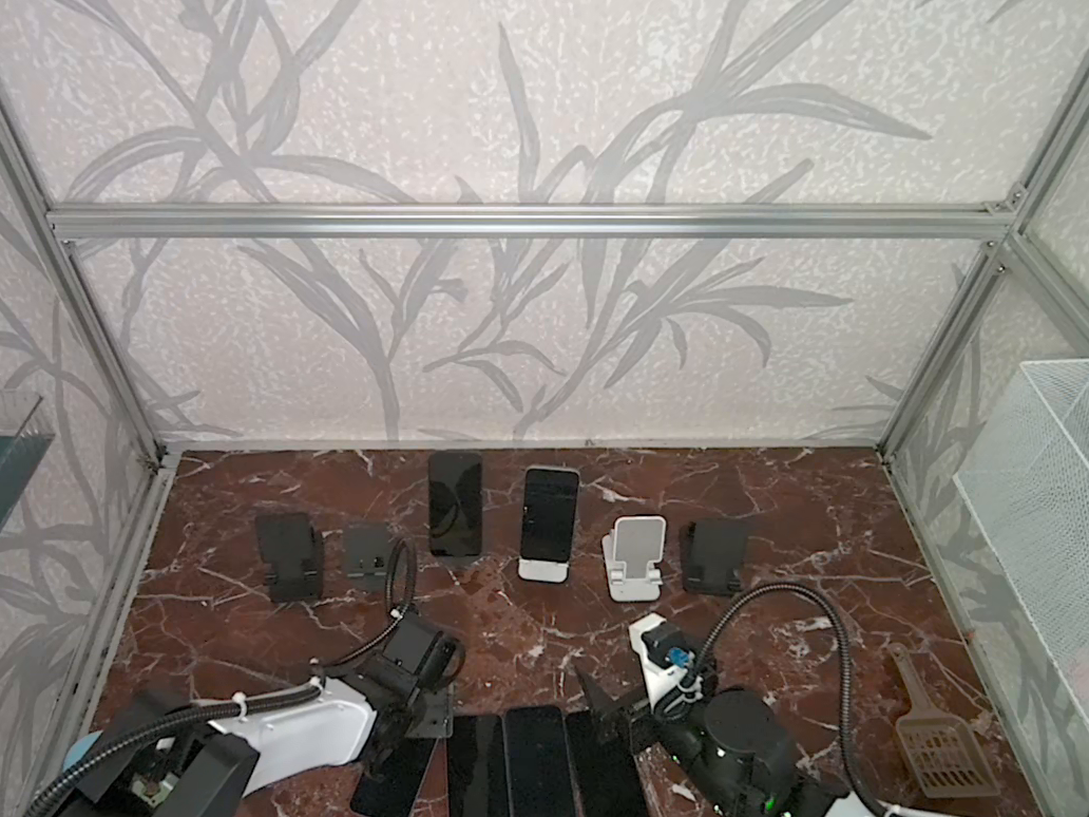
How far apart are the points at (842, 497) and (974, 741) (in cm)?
40.4
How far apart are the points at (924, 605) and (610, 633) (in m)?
0.438
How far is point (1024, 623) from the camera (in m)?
0.811
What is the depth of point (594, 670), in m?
0.997
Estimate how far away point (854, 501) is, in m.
1.188
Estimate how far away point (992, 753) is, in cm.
92.6
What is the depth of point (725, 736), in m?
0.631
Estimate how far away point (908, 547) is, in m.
1.137
